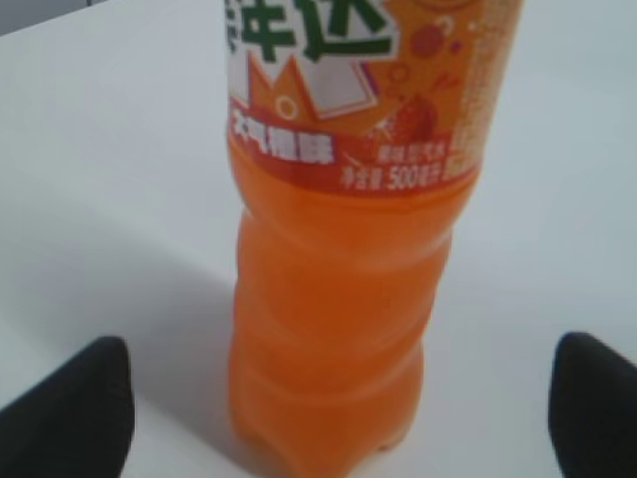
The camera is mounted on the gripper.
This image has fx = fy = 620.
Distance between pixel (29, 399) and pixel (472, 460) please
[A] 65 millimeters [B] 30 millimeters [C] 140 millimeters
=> C
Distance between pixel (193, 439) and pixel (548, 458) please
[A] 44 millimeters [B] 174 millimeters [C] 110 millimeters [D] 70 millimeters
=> C
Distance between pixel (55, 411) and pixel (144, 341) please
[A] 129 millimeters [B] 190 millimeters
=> A
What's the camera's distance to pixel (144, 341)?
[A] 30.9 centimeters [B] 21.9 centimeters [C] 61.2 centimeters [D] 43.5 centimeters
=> B
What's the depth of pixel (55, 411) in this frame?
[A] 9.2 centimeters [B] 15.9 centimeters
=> A
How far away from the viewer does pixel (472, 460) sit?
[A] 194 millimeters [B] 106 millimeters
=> A
